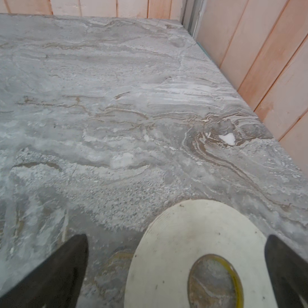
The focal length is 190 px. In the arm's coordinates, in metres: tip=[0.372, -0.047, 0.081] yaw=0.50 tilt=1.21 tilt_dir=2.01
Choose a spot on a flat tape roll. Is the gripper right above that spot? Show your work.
Flat tape roll: at (179, 233)
Where the gripper would land: (164, 267)
Offset right in the picture ~ 0.011 m
Offset up in the picture ~ 0.022 m
Picture right, in the arm's axes = (cos(yaw), sin(yaw)) = (cos(0.50), sin(0.50)) = (0.878, 0.479)
Picture up, in the arm's axes = (-sin(yaw), cos(yaw)) = (-0.479, 0.878)
Move = offset right * picture right + offset up * picture up = 0.011 * (0.878, 0.479) + 0.022 * (-0.479, 0.878) = (-0.001, 0.025) m
Target = tip + move = (0.372, -0.047) + (-0.001, 0.025) = (0.371, -0.022) m
Distance to move = sqrt((-0.001)**2 + 0.025**2) = 0.025 m
Lined up (within 0.02 m)? 0.025 >= 0.02, so no
